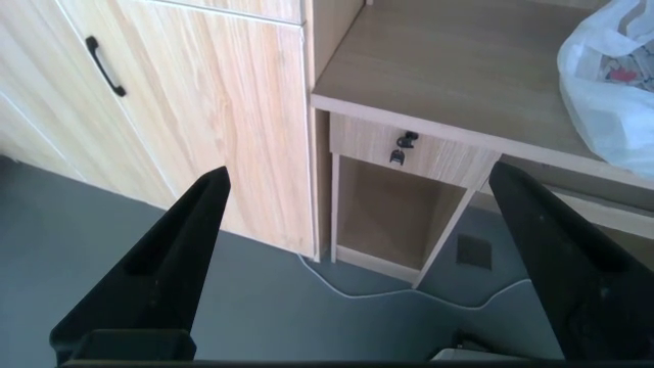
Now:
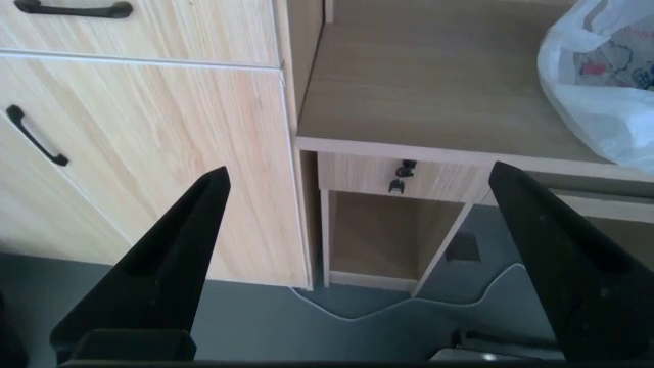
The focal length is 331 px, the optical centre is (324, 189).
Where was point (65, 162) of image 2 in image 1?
[123, 93]
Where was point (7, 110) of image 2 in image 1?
[86, 40]
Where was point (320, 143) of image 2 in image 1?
[332, 103]
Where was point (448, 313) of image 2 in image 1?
[445, 311]
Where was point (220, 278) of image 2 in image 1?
[237, 232]
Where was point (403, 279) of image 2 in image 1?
[406, 267]
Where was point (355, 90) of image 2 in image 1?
[375, 63]
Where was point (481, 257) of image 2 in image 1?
[493, 266]
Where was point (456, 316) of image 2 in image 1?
[453, 316]
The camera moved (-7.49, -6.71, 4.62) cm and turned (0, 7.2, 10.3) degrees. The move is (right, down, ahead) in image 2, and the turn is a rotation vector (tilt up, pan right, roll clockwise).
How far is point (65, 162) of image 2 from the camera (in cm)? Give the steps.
Match in image 1: (123, 93)
Lens distortion: small
With the camera's turn undone = (123, 93) rotated by (0, -7.2, -10.3) degrees = (45, 129)
Disparity in y = 129 - 162 = -33 px
Pixels from centre = 129 - 189 = -60 px
Depth = (focal length * move down - pixels from centre * move ahead) / disparity = (331 * (-6.71) - (-60) * 4.62) / (-33) = (-2221.01 - (-277.2)) / (-33) = -1943.81 / (-33) = 58.9 cm
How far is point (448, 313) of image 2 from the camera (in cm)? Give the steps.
Match in image 1: (445, 311)
Lens distortion: small
With the camera's turn undone = (445, 311) rotated by (0, -7.2, -10.3) degrees = (419, 287)
Disparity in x = 419 - 448 = -29 px
Pixels from centre = 419 - 324 = 95 px
Depth = (focal length * move right - pixels from centre * move ahead) / disparity = (331 * (-7.49) - 95 * 4.62) / (-29) = (-2479.19 - 438.9) / (-29) = -2918.09 / (-29) = 100.6 cm
